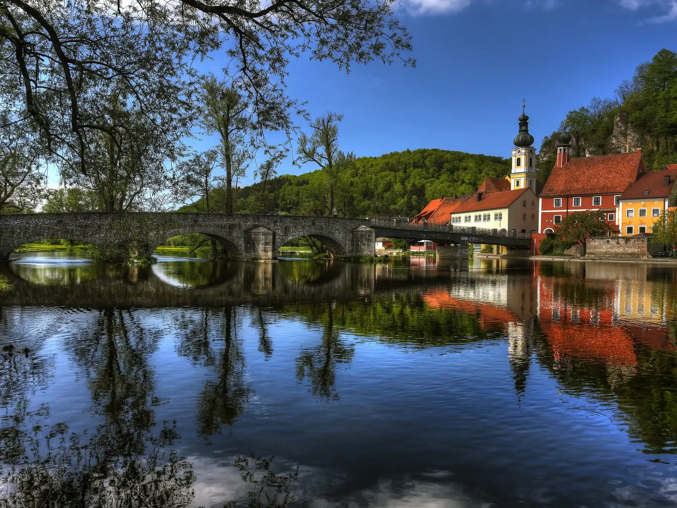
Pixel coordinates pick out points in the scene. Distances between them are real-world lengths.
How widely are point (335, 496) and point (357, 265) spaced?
42.6m

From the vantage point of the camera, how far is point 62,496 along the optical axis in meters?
4.86

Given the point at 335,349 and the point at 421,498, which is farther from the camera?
the point at 335,349

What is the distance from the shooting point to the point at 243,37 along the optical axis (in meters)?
8.26

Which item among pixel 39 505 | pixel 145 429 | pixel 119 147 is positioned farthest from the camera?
pixel 119 147

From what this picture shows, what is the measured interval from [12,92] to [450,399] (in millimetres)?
9732

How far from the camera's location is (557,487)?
506cm

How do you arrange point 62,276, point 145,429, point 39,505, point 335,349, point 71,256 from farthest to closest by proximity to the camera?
point 71,256, point 62,276, point 335,349, point 145,429, point 39,505

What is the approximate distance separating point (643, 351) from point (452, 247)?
62.6 metres

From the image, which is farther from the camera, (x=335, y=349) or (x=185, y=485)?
(x=335, y=349)

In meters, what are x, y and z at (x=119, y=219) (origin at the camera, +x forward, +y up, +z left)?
(10.25, 0.71, 4.54)

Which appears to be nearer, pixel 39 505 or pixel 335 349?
pixel 39 505

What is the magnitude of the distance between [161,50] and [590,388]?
925 cm

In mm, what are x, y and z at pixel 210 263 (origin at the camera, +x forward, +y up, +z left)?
(45993, -931, 11992)

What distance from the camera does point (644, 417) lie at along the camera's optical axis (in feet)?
22.6

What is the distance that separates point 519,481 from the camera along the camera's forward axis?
518 cm

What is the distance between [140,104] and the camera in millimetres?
8747

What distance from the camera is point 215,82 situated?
39.5m

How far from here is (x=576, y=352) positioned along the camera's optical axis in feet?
35.1

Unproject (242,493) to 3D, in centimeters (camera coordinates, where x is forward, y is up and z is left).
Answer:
(498, -242, 97)

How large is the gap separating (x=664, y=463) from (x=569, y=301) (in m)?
15.0

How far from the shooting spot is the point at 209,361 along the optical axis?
9899 mm

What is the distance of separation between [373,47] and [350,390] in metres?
5.62
